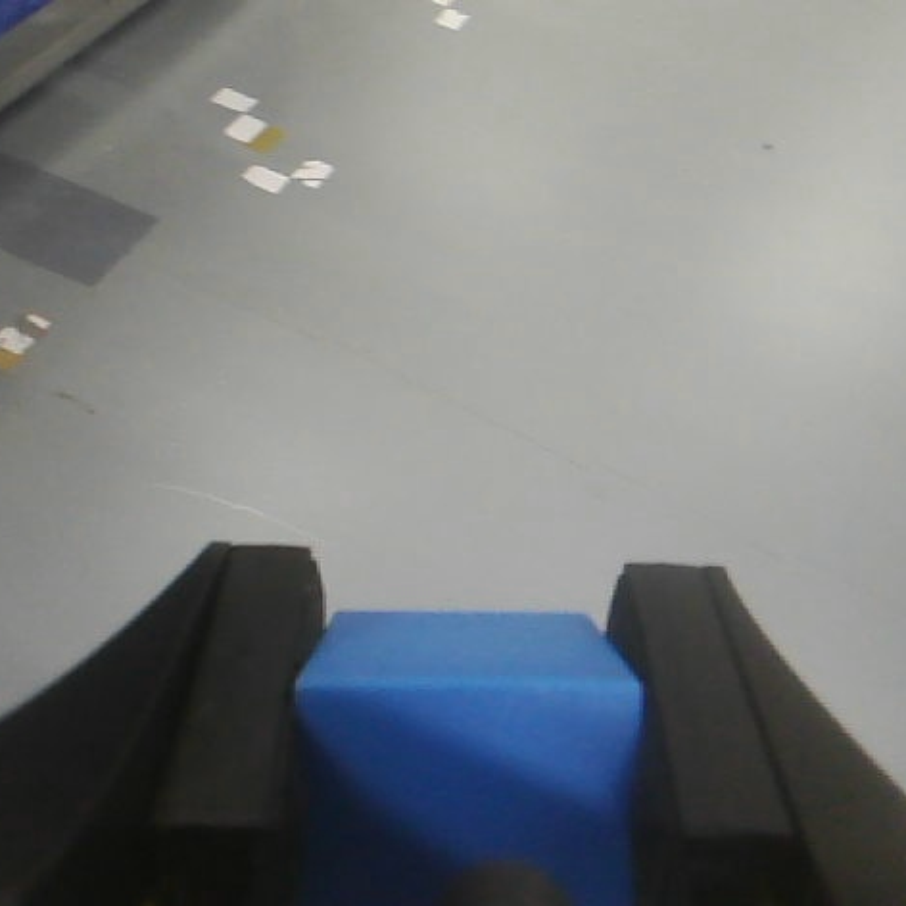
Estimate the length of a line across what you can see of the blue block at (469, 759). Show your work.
True size ~ 2.9 cm
Edges: (469, 615), (469, 866)
Size in the image = 866 - 615 = 251 px
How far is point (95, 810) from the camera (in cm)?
6.5
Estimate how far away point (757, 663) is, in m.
0.092
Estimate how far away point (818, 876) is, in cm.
6.5
